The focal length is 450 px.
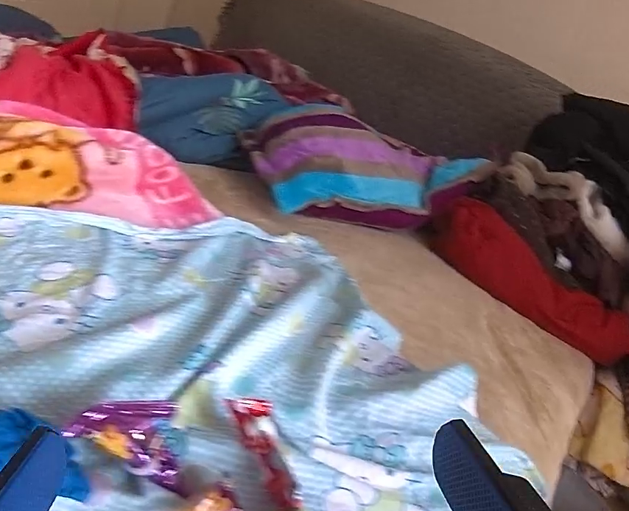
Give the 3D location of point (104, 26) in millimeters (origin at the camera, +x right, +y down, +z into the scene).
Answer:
(-1221, -1474, 2345)

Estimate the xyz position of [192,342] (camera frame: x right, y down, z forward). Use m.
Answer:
(-0.095, 0.068, 0.342)

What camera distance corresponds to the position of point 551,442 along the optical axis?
0.486m

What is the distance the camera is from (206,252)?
1.569ft

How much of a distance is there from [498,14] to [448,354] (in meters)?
1.635

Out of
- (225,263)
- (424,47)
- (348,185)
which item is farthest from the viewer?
(424,47)

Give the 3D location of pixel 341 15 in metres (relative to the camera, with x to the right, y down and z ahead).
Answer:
(0.149, -1.036, 1.762)

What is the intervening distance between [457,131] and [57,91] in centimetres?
129.1

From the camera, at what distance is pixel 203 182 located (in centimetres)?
75.2

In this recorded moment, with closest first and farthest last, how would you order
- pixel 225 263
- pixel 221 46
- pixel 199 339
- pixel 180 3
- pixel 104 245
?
pixel 199 339
pixel 104 245
pixel 225 263
pixel 221 46
pixel 180 3

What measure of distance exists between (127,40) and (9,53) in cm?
64.7

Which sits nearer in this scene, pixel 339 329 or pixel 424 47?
pixel 339 329

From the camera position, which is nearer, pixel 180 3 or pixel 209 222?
pixel 209 222

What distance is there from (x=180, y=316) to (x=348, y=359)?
165 mm

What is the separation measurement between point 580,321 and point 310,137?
64.5 cm

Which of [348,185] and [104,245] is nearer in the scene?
[104,245]

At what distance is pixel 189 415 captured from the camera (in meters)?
0.283

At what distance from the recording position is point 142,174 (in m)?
0.529

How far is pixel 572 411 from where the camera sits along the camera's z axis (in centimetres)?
60.7

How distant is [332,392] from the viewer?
37.8cm

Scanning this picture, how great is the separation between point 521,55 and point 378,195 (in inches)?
49.09

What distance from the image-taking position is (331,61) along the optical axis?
175.0 centimetres

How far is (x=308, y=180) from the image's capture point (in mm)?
725
